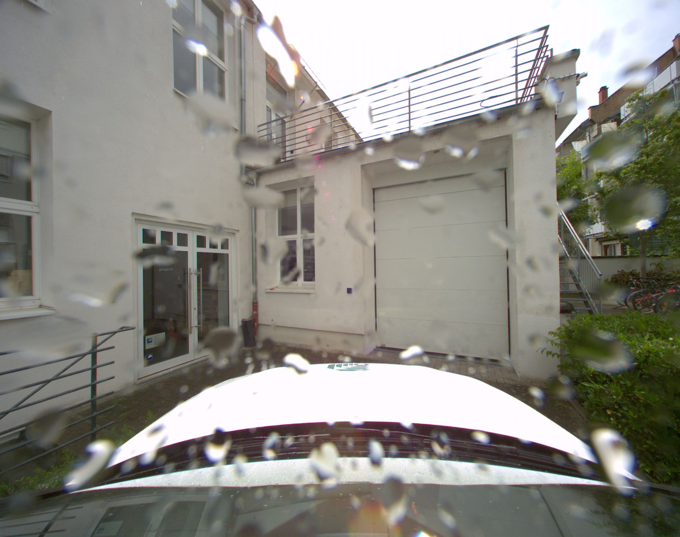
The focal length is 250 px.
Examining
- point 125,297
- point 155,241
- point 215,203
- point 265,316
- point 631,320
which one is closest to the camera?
point 631,320

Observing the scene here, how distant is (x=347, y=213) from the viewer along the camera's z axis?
503cm

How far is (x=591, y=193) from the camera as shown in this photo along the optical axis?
31.6 ft

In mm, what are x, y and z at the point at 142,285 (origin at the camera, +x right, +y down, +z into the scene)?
(-3100, 281, 3899)

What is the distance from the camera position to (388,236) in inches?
213

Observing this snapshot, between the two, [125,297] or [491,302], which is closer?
[125,297]

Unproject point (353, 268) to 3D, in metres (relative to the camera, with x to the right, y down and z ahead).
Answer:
(0.17, 0.03, 4.96)

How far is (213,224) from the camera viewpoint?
514 cm

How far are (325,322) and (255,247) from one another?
2.46 meters

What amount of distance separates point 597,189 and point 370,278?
9138 millimetres

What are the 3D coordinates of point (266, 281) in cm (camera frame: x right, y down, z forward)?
(-184, 33, 594)

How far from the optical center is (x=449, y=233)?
493cm

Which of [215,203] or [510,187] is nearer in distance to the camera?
[510,187]

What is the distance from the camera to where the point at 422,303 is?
16.7 feet

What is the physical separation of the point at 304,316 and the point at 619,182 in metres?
10.3

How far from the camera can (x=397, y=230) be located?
5324 millimetres

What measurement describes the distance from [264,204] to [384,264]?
311 centimetres

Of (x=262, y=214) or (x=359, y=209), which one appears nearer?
(x=359, y=209)

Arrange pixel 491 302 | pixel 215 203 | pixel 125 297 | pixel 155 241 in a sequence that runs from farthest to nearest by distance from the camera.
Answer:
pixel 215 203 → pixel 491 302 → pixel 155 241 → pixel 125 297

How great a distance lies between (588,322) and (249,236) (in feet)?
19.8

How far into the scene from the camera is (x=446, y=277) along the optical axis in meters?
4.94

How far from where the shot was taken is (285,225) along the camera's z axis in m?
6.61

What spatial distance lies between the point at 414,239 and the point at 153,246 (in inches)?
187
